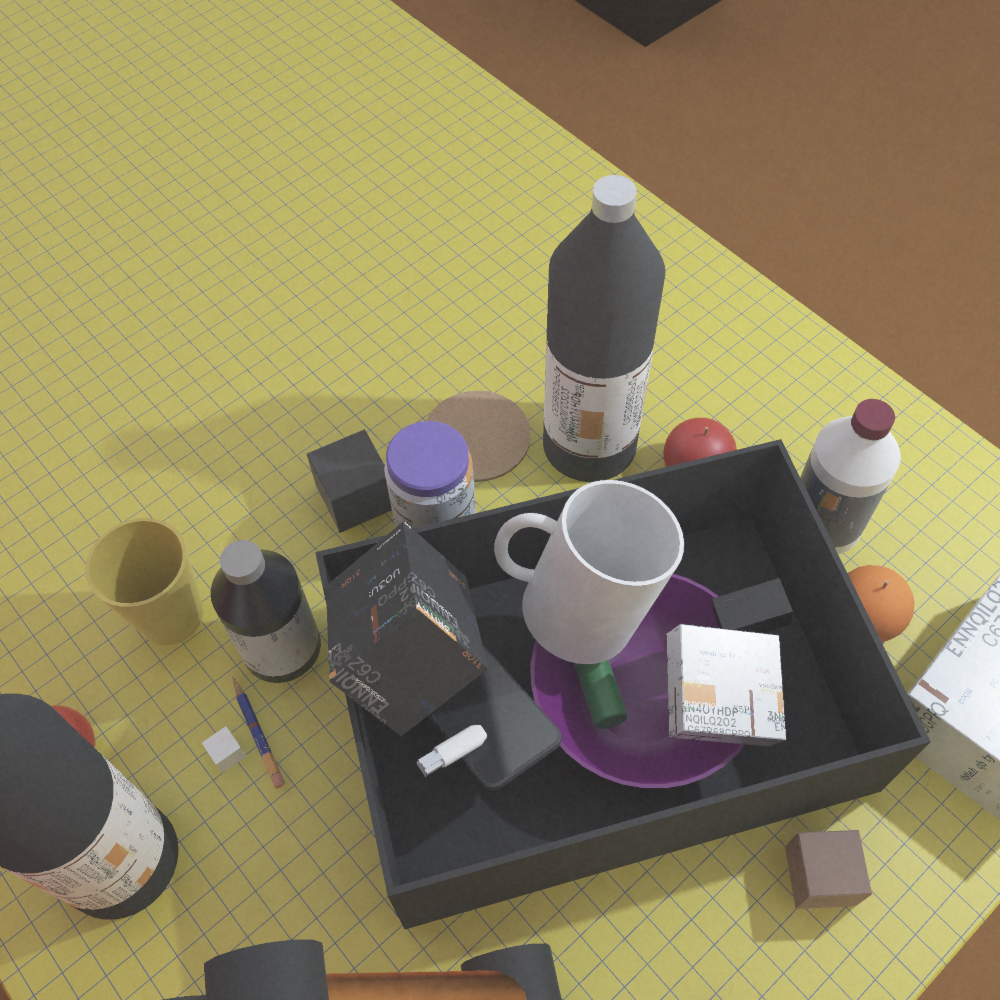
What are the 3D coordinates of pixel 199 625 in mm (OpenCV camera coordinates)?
(-256, 107, 927)

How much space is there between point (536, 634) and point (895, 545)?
0.353 meters

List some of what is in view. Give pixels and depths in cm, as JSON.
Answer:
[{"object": "coaster", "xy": [487, 430], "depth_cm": 102.2}]

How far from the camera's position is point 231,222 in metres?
1.173

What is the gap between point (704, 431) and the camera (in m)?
0.944

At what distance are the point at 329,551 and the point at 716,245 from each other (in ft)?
1.868

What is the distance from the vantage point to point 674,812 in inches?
28.37

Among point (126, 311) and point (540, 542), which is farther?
point (126, 311)

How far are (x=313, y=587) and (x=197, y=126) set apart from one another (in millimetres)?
622

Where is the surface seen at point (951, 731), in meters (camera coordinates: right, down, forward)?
(0.331, 0.170, 0.797)

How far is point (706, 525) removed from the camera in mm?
958

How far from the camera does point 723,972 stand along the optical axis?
30.72 inches

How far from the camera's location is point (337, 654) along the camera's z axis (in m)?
0.729

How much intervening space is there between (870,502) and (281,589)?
47.3 centimetres

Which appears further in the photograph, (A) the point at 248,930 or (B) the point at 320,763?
(B) the point at 320,763

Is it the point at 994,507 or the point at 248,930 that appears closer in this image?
the point at 248,930

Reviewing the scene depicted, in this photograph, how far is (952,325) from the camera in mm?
1898

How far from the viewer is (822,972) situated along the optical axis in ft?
2.557
